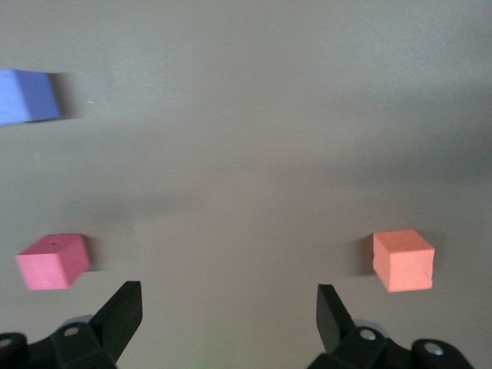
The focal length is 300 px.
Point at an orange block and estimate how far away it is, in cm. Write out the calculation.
Position in the image: (403, 255)
Edges: (372, 262), (433, 258)
Apparent size = √((433 - 372)² + (262 - 258)²) = 61 px
Actual size ≈ 8.4 cm
Depth = focal length · actual size / apparent size = 300 · 8.4 / 61 = 41.3 cm
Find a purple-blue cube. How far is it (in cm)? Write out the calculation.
Position in the image: (28, 100)
Edges: (24, 70), (30, 121)
Apparent size = √((30 - 24)² + (121 - 70)²) = 51 px
Actual size ≈ 6.1 cm
Depth = focal length · actual size / apparent size = 300 · 6.1 / 51 = 35.9 cm
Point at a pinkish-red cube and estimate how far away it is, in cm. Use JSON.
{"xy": [51, 264], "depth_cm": 41.8}
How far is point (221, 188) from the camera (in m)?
0.436
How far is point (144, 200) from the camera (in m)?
0.446
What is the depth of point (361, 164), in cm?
41.6
